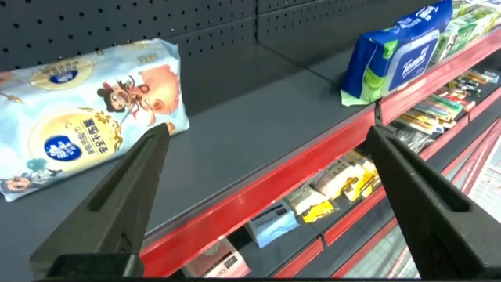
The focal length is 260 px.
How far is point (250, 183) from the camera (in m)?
0.289
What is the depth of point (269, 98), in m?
0.398
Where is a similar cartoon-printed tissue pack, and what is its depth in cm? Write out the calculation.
Position in the image: (82, 103)
Opposite edges: (74, 58), (98, 163)
Size in the image = sqrt((98 - 74)^2 + (163 - 58)^2) = 108 px
True size: about 11.2 cm
Distance from the camera = focal length * true size / size in the image = 260 * 11.2 / 108 = 27.0 cm
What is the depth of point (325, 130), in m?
0.340
